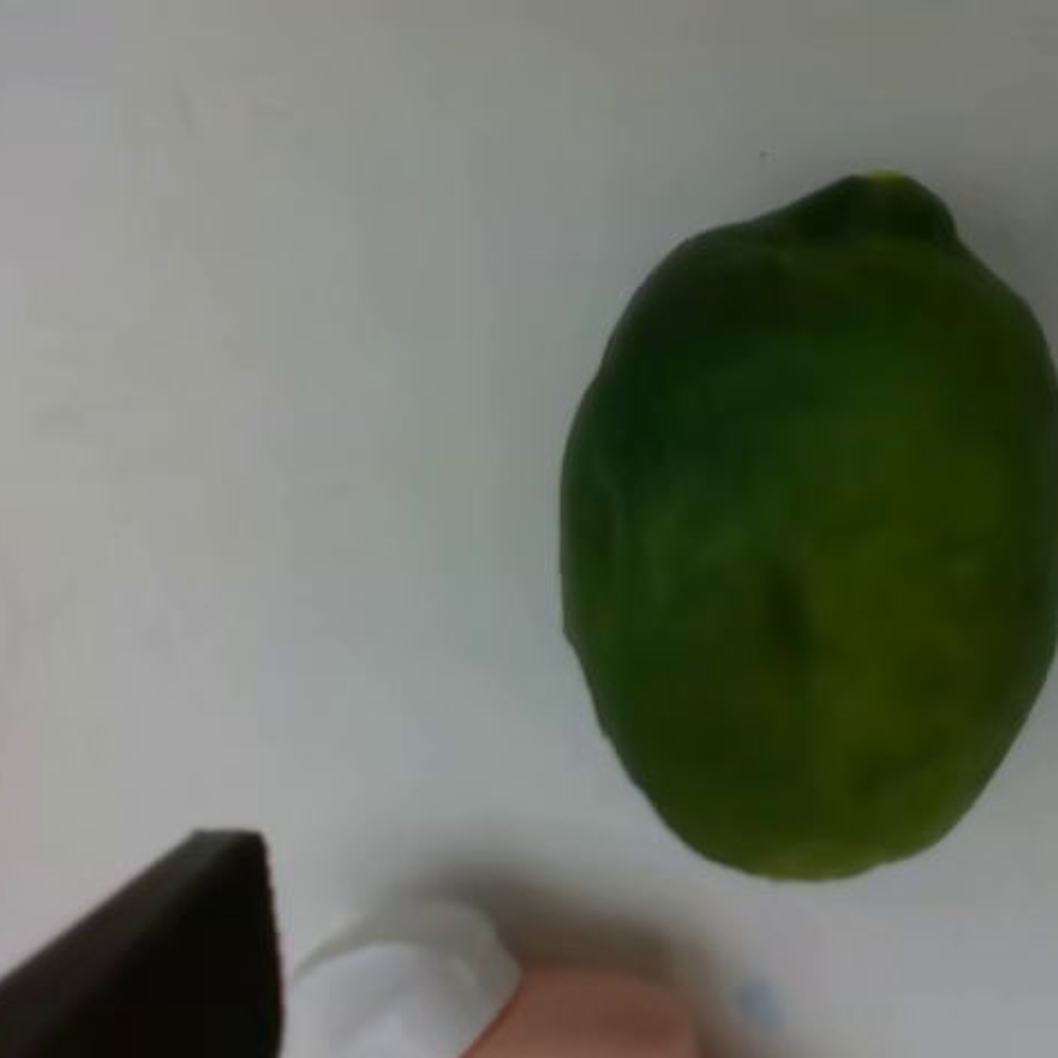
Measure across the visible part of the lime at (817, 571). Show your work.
True span ≈ 9.2 cm
Edge pixels: (817, 191), (817, 879)
Span in pixels = 879 - 191 = 688 px
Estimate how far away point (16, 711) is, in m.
0.226
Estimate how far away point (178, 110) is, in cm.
21.0
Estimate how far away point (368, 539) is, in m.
0.220
